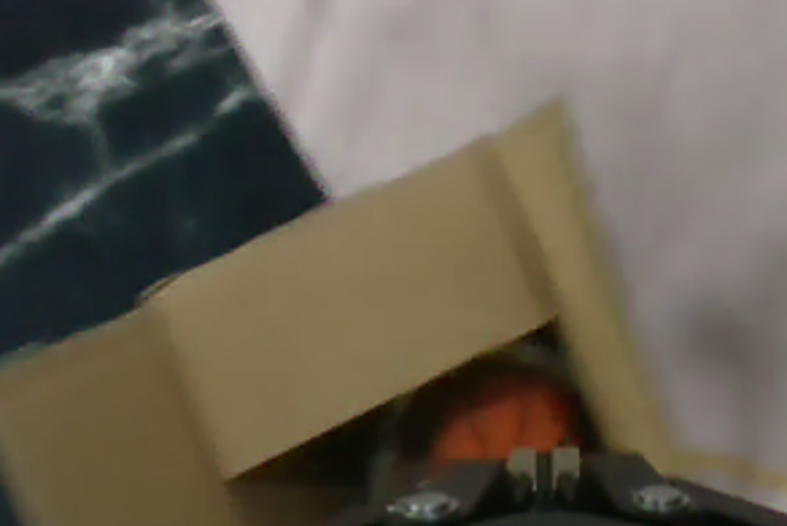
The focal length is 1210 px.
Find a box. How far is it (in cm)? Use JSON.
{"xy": [154, 419], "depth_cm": 33.7}
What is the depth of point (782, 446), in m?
0.487
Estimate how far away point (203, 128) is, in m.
0.493
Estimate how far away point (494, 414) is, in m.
0.431
